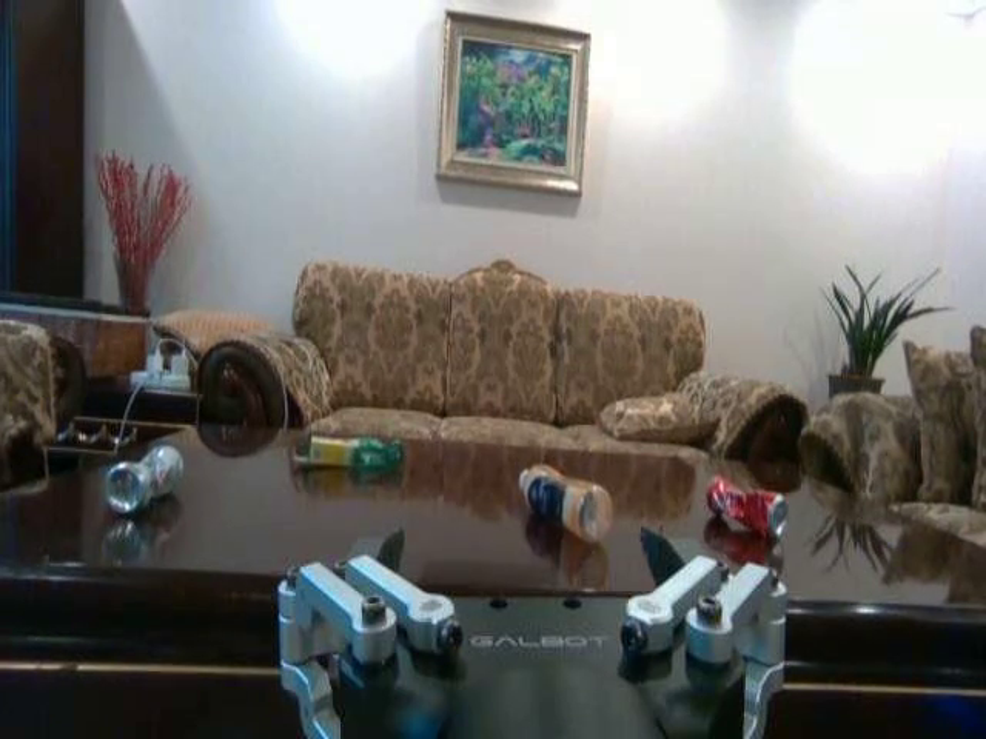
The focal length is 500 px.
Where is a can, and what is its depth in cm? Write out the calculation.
Position in the image: (758, 508)
Edge pixels: (707, 496), (785, 518)
Apparent size = sqrt((785 - 707)**2 + (518 - 496)**2) = 81 px
True size ~ 14.0 cm
Distance = focal length * true size / apparent size = 500 * 14.0 / 81 = 86.4 cm
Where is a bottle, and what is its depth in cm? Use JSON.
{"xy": [576, 504], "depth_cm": 77.1}
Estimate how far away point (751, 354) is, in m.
2.897
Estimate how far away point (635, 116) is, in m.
2.790
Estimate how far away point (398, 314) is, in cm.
243.8
